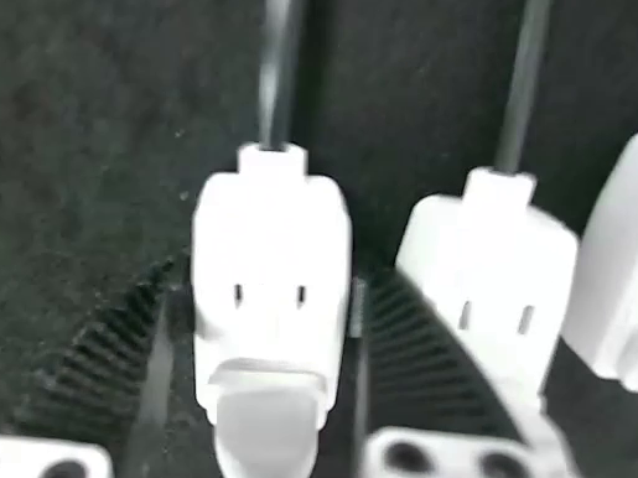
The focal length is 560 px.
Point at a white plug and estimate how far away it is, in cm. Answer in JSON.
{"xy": [488, 258], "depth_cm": 10.1}
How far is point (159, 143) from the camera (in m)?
0.111
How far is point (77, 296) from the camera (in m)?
0.125
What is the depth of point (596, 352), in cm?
10.5
